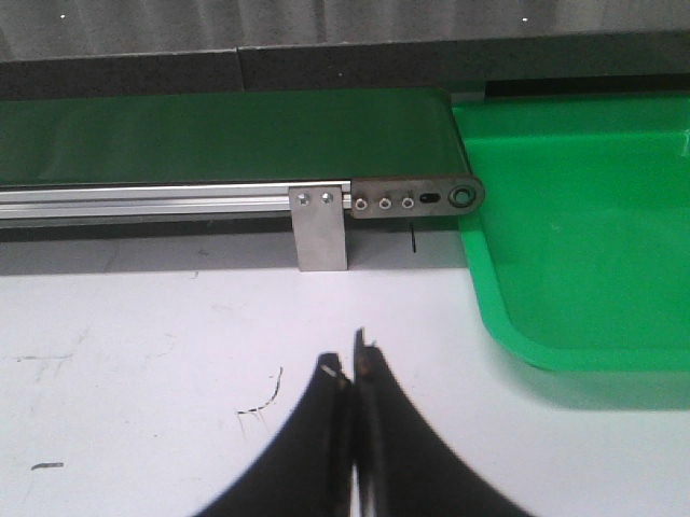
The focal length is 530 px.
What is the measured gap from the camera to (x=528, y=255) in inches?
14.34

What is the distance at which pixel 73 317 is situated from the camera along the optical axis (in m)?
0.343

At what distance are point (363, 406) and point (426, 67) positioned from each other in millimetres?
434

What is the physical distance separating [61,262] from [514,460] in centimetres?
32.9

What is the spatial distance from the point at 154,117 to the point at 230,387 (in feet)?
0.748

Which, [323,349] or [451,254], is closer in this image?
[323,349]

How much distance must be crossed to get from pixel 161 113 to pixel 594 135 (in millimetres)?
385

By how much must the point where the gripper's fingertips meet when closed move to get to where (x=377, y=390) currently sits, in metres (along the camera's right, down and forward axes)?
(0.003, -0.007, -0.024)

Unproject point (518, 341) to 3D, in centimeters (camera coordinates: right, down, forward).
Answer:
(8.8, 4.8, 26.8)

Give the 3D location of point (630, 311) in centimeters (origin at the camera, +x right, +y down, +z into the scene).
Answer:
(17.1, 3.9, 31.7)

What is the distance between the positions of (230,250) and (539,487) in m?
0.250

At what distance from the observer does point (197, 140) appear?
378 millimetres

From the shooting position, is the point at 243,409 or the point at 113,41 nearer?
the point at 243,409

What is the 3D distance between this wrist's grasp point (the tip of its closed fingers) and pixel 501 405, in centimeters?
18.1

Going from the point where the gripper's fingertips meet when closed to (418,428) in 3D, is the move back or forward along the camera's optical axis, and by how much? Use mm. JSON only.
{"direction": "back", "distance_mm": 36}

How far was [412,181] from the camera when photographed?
1.046 ft

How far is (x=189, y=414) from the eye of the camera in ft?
0.916

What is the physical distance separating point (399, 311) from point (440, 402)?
0.227 ft

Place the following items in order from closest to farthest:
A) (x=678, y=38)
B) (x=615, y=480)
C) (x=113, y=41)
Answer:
(x=615, y=480) → (x=678, y=38) → (x=113, y=41)

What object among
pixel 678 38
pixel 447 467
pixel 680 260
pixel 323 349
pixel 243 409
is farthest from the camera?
pixel 678 38

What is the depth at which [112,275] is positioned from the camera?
375 mm

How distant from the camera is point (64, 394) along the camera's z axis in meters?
0.294

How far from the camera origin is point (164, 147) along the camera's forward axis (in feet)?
1.223

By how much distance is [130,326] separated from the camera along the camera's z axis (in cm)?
33.3

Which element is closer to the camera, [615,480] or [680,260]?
[615,480]

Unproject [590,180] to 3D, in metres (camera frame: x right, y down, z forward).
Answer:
(0.205, -0.054, 0.440)

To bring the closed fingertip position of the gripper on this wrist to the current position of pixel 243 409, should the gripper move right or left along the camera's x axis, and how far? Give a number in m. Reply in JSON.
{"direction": "left", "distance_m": 0.055}
